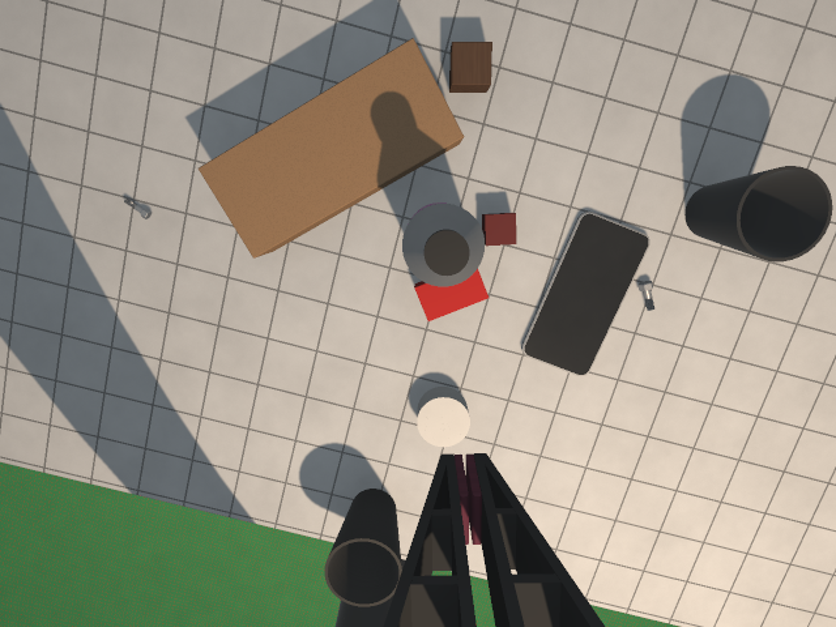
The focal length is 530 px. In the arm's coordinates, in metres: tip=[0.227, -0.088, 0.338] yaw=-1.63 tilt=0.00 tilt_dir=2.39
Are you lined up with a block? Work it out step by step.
Block: at (450, 295)
Spot straight below the gripper: (433, 273)
Error right in the picture ≈ 0.015 m
Error up in the picture ≈ -0.019 m
Picture right, in the arm's axes = (cos(yaw), sin(yaw)) = (cos(-1.63), sin(-1.63)) = (-0.059, -0.998)
Picture up, in the arm's axes = (-sin(yaw), cos(yaw)) = (0.998, -0.059)
Move = error right · picture right + error up · picture up = 0.015 · (-0.059, -0.998) + (-0.019) · (0.998, -0.059) = (-0.020, -0.014) m
Goal = tip + move = (0.227, -0.088) + (-0.020, -0.014) = (0.207, -0.102) m
Length of the move = √((-0.020)² + (-0.014)²) = 0.024 m
Lined up (within 0.02 m)? 0.024 ≥ 0.02, so no
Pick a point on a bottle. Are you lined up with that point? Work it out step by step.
Bottle: at (443, 244)
Spot straight below the gripper: (433, 273)
Error right in the picture ≈ 0.003 m
Error up in the picture ≈ 0.044 m
Picture right, in the arm's axes = (cos(yaw), sin(yaw)) = (cos(-1.63), sin(-1.63)) = (-0.059, -0.998)
Picture up, in the arm's axes = (-sin(yaw), cos(yaw)) = (0.998, -0.059)
Move = error right · picture right + error up · picture up = 0.003 · (-0.059, -0.998) + 0.044 · (0.998, -0.059) = (0.044, -0.006) m
Goal = tip + move = (0.227, -0.088) + (0.044, -0.006) = (0.271, -0.094) m
Length of the move = √(0.044² + (-0.006)²) = 0.044 m
Lined up (within 0.02 m)? 0.044 ≥ 0.02, so no
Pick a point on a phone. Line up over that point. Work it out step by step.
Phone: at (585, 293)
Spot straight below the gripper: (433, 273)
Error right in the picture ≈ 0.155 m
Error up in the picture ≈ -0.022 m
Picture right, in the arm's axes = (cos(yaw), sin(yaw)) = (cos(-1.63), sin(-1.63)) = (-0.059, -0.998)
Picture up, in the arm's axes = (-sin(yaw), cos(yaw)) = (0.998, -0.059)
Move = error right · picture right + error up · picture up = 0.155 · (-0.059, -0.998) + (-0.022) · (0.998, -0.059) = (-0.031, -0.153) m
Goal = tip + move = (0.227, -0.088) + (-0.031, -0.153) = (0.196, -0.241) m
Length of the move = √((-0.031)² + (-0.153)²) = 0.156 m
Already lined up (within 0.02 m)? 0.156 ≥ 0.02, so no
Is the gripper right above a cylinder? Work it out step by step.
Cylinder: at (443, 417)
Spot straight below the gripper: (433, 273)
Error right in the picture ≈ 0.007 m
Error up in the picture ≈ -0.145 m
Picture right, in the arm's axes = (cos(yaw), sin(yaw)) = (cos(-1.63), sin(-1.63)) = (-0.059, -0.998)
Picture up, in the arm's axes = (-sin(yaw), cos(yaw)) = (0.998, -0.059)
Move = error right · picture right + error up · picture up = 0.007 · (-0.059, -0.998) + (-0.145) · (0.998, -0.059) = (-0.145, 0.002) m
Goal = tip + move = (0.227, -0.088) + (-0.145, 0.002) = (0.082, -0.086) m
Length of the move = √((-0.145)² + 0.002²) = 0.145 m
Lined up (within 0.02 m)? 0.145 ≥ 0.02, so no
